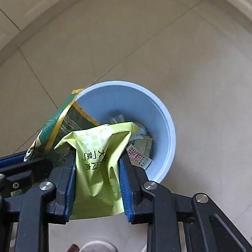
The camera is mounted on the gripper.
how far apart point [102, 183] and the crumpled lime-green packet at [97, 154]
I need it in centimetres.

Roughly 1.9 centimeters.

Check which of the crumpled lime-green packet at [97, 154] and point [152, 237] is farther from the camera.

The crumpled lime-green packet at [97, 154].

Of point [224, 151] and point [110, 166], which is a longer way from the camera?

Point [224, 151].

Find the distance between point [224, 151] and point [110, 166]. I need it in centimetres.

Roughly 39.7 centimeters.

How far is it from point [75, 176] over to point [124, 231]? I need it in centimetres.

Roughly 37.2 centimeters.

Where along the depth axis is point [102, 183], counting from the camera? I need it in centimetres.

Roughly 10.4 centimeters.

